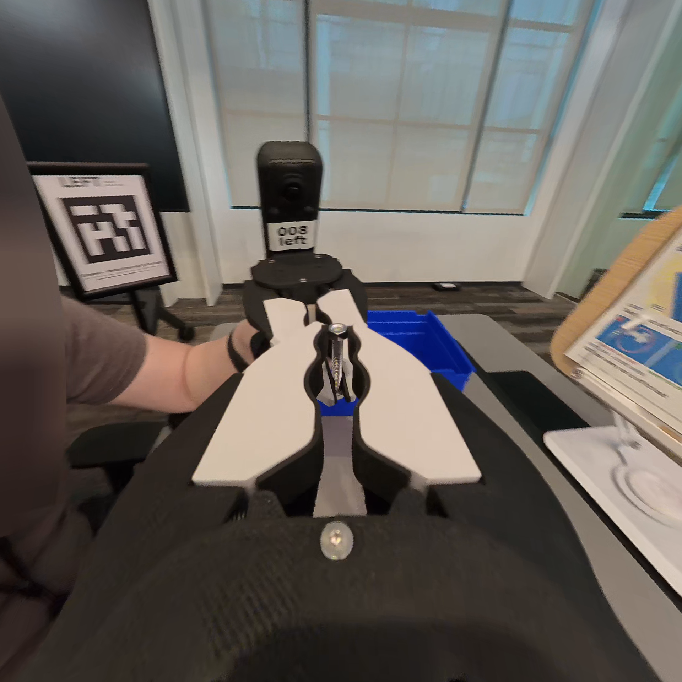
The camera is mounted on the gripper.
Work out how far the spot at <158, 499> is from the spot at <516, 427>. Measure in cm.
roughly 53.5 cm
What is the Euclidean distance between the spot at <177, 352> and the spot at <501, 422>? Measure in cm.
Around 53.0 cm.
What's the depth to the spot at <516, 427>? Measure in cm.
The camera is 46.9 cm from the spot at <516, 427>.
Camera distance of the spot at <563, 158>? Measure in cm.
Around 272.1 cm.
What is the distance between the camera and the spot at <359, 10>? Measure in cm.
212.5 cm.
How far apart are the spot at <359, 10> and the spot at <563, 158> in real space, point to point? Measure in cm.
~219.1 cm
From the camera's point of view, which is nearer: the spot at <177, 352> or the spot at <136, 115>?
The spot at <177, 352>.
Which is further off, the spot at <158, 499> or the spot at <501, 422>?
Probably the spot at <501, 422>.
